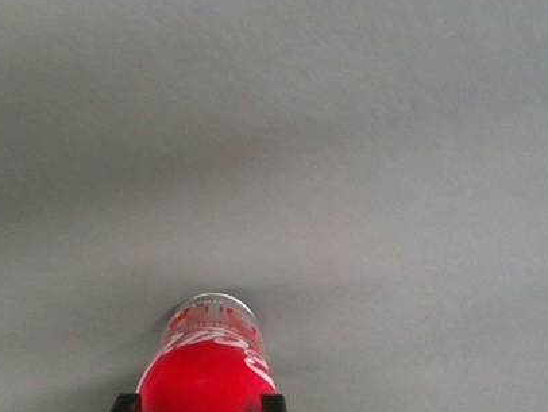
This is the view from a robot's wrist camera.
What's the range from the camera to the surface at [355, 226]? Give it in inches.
The camera is 11.9 inches from the surface at [355, 226].

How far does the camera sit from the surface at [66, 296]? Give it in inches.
Its depth is about 11.0 inches.

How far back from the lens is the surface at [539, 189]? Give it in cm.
31.9 centimetres or so.

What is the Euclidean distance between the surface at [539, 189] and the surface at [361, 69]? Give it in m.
About 0.126 metres.

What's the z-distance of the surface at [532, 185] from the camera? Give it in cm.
About 31.9 centimetres from the camera.

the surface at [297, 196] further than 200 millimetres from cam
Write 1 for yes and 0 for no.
1

